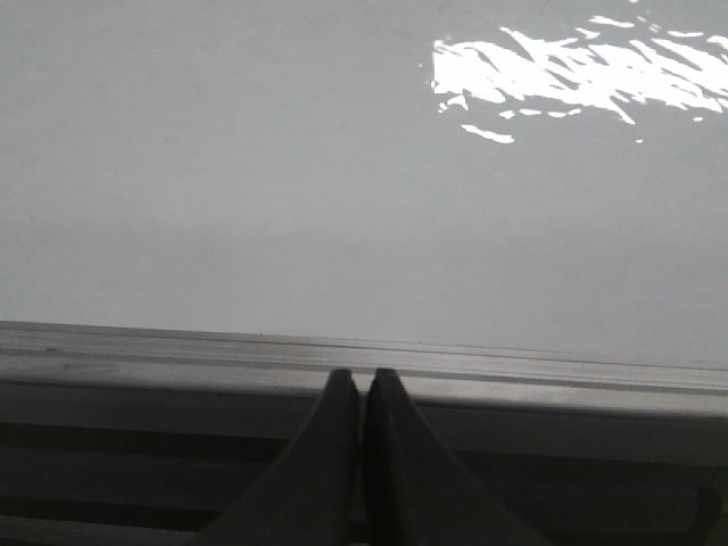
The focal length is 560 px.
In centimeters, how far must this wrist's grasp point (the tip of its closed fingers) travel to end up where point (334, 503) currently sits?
4.8

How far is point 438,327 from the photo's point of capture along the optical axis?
194mm

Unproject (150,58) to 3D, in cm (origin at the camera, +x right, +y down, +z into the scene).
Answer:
(-8.0, -7.2, 21.1)

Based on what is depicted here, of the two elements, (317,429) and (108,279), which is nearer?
(317,429)

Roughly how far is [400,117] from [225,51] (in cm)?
7.0

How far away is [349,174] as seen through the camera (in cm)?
20.4

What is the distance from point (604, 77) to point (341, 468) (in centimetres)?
18.5

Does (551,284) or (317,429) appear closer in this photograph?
(317,429)

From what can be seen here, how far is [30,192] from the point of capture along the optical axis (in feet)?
0.673

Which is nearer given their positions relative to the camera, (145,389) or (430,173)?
(145,389)

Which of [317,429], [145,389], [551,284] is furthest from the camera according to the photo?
[551,284]

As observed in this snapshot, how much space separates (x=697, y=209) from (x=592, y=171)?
0.039 meters

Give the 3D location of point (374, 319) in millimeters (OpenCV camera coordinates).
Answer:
(3, 24, 195)

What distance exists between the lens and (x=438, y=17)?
21.2 centimetres

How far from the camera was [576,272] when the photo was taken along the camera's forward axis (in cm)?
19.8

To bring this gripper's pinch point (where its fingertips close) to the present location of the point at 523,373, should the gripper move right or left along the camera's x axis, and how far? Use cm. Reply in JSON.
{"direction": "right", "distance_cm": 5.3}

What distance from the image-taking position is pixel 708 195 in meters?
0.202

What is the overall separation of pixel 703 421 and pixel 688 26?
142mm

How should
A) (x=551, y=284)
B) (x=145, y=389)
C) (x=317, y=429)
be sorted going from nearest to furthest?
(x=317, y=429)
(x=145, y=389)
(x=551, y=284)

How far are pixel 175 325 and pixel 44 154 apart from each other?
3.20 inches

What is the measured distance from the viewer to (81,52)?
8.38 inches

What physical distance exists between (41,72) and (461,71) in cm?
15.7

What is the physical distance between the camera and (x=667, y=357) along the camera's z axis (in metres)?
0.193

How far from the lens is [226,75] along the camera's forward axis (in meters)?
0.209

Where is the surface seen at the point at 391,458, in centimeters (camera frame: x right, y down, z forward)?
(0.4, 3.0, 8.0)

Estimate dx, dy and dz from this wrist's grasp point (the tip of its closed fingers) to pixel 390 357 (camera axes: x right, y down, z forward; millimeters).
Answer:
(9, 3, 71)

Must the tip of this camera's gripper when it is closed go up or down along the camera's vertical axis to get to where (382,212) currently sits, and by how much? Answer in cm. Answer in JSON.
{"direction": "up", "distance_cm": 4.7}
